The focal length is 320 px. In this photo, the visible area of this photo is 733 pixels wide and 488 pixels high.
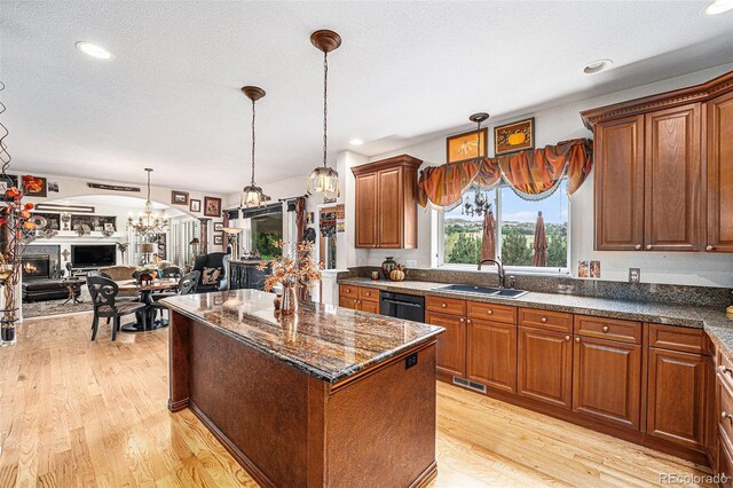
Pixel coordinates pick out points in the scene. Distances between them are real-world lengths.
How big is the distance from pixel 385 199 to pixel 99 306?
4.43 metres

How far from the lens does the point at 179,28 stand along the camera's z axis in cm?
196

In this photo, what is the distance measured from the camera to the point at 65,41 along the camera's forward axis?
2.09 metres

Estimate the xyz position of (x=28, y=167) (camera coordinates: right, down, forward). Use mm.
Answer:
(-5619, -1265, 5348)

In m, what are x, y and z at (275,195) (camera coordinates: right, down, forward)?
(-1.96, -1.05, 6.92)

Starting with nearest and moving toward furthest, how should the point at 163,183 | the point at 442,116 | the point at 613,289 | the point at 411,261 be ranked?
the point at 613,289 → the point at 442,116 → the point at 411,261 → the point at 163,183

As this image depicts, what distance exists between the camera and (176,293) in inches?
211

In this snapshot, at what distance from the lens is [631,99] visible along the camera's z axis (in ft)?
8.89

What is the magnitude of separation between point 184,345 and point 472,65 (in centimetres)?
318

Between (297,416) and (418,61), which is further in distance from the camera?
(418,61)

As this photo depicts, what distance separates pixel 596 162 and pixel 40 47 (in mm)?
4111

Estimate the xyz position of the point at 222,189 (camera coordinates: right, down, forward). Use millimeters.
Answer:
(-3377, -1278, 7566)

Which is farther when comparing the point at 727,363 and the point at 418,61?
the point at 418,61

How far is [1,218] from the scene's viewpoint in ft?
5.74

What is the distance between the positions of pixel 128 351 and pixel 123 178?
148 inches

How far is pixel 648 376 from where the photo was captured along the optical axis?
2164 millimetres

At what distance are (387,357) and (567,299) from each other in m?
2.00

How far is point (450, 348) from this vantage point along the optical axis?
3160 mm

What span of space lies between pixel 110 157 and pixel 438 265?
505 centimetres

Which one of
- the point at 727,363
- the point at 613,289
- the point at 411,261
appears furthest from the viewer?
the point at 411,261

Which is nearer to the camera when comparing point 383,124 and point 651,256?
point 651,256

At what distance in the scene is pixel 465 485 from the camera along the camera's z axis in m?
1.89

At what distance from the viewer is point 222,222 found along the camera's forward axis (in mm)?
8242
